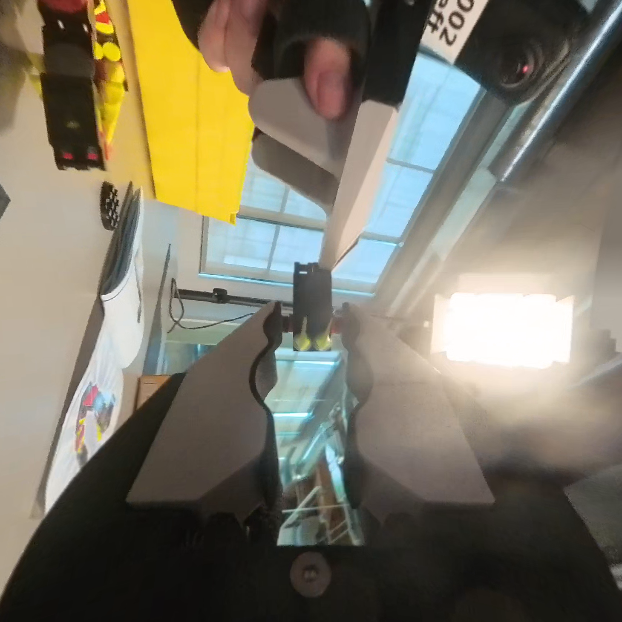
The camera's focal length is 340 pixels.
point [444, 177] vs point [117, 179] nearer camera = point [117, 179]
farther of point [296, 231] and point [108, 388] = point [296, 231]
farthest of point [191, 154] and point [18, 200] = point [191, 154]
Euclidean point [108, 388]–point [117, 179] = 0.158 meters
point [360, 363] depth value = 0.099 meters
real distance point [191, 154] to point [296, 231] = 3.177 meters
